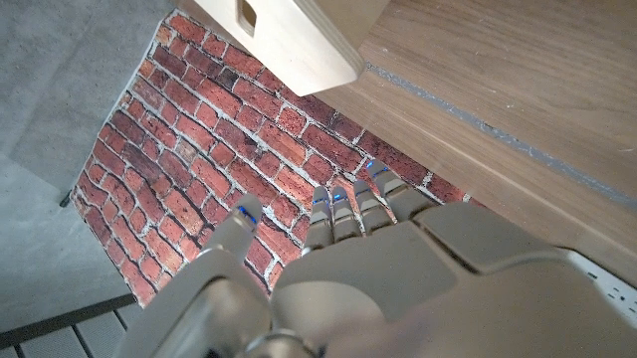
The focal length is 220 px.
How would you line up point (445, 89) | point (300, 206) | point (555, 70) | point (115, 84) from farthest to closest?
point (115, 84) > point (300, 206) > point (445, 89) > point (555, 70)

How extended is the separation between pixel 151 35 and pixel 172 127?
0.340 meters

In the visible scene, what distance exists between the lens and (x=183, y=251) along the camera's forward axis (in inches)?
27.00

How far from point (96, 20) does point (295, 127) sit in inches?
27.15

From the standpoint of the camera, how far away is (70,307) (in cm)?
124.5

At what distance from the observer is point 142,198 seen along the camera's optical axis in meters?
0.772

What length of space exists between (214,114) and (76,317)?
1458 mm

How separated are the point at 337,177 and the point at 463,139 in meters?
0.305

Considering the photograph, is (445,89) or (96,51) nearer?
(445,89)

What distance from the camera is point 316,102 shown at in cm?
63.5

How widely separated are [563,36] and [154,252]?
93.6cm

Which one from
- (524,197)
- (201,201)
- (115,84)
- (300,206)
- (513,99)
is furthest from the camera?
(115,84)

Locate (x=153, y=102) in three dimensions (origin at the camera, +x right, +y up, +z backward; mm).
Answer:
(-592, 281, -821)

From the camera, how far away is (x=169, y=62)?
82.6 centimetres

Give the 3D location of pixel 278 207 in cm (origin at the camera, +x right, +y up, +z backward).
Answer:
(-9.9, -5.7, -62.0)

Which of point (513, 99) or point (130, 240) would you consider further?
point (130, 240)

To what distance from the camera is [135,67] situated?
2.734ft

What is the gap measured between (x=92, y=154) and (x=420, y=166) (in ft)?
3.908

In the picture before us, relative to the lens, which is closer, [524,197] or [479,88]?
[479,88]

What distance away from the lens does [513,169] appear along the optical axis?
30.7cm

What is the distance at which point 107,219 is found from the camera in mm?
808

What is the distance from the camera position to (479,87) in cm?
22.8

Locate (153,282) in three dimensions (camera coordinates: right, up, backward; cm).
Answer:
(-50.9, -28.6, -70.5)
